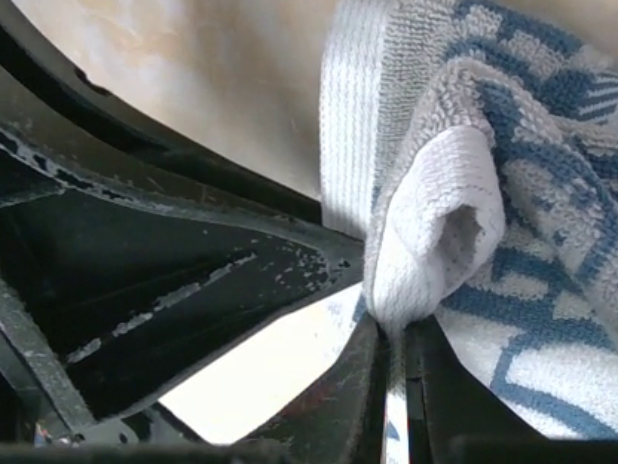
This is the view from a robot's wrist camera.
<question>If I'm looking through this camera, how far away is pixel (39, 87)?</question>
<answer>14.3 cm from the camera.</answer>
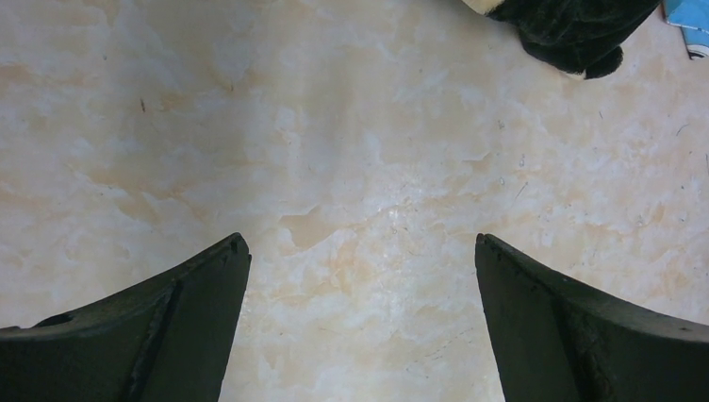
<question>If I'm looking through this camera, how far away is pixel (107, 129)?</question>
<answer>25.3 cm from the camera.</answer>
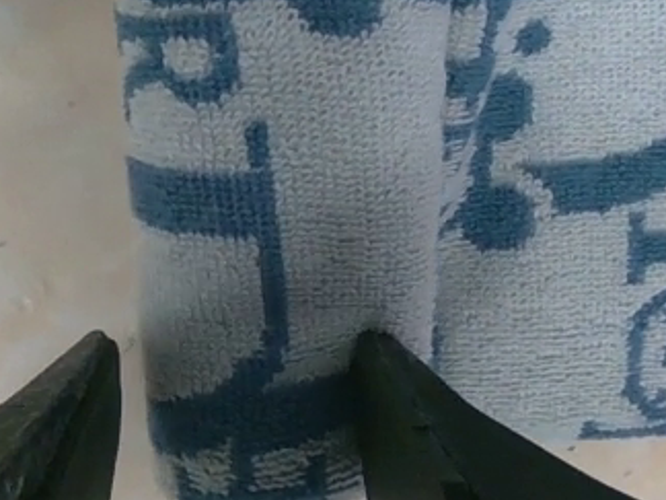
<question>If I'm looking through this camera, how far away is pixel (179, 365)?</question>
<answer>13.8 cm from the camera.</answer>
